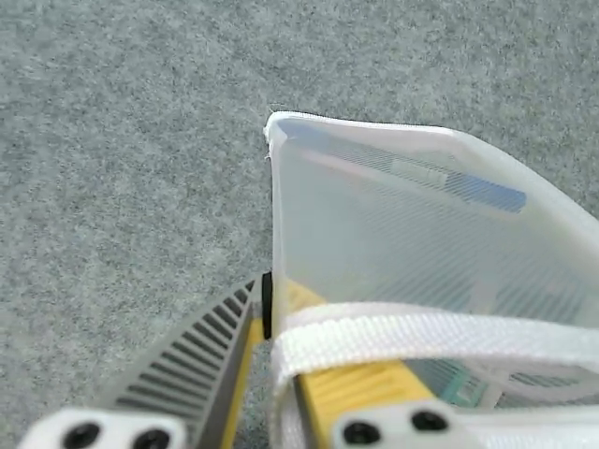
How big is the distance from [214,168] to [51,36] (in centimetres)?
12.2

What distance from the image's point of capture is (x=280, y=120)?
0.268m

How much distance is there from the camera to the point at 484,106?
0.288 meters

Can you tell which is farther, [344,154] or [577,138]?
[577,138]

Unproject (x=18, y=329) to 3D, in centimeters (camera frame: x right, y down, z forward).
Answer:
(-16.0, 6.4, 25.0)

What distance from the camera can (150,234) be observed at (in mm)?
259

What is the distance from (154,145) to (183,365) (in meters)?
0.217

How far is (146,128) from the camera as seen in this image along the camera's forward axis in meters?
0.259

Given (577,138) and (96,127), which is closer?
(96,127)

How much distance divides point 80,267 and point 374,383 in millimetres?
235

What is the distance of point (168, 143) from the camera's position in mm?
261

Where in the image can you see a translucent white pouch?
(412, 235)

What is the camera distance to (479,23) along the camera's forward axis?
11.33 inches

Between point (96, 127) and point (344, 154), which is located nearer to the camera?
point (344, 154)

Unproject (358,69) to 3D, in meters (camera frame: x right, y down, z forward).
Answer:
(0.044, -0.098, 0.276)

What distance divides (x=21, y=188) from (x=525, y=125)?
1.063 ft

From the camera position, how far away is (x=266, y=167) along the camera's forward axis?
0.266m

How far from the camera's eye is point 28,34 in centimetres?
25.0
